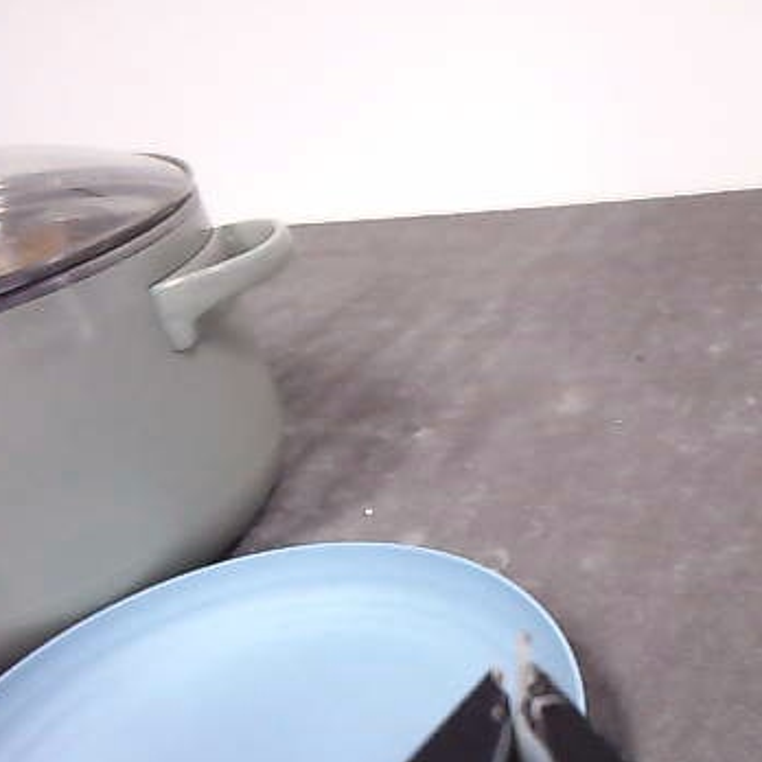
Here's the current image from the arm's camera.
### You're trying to reach the plate at pixel (x=191, y=747). Move left or right?
left

### In the camera on the hand, the plate at pixel (x=191, y=747) is how much up or down from the gripper center line, in cm? Roughly is fine. Number only. Count down as positive.
+11

### In this wrist-cam shot, is the steamer at pixel (x=20, y=452) right of the fingers? Answer yes or no.
No.

### how far do the fingers have to go forward to get to the plate at pixel (x=191, y=747)
I need it in cm. Roughly is fine. Number only.
15

### Is the steamer at pixel (x=20, y=452) beyond where the jaws end up after a 29cm advance along their pointing direction? Answer yes or no.
No.

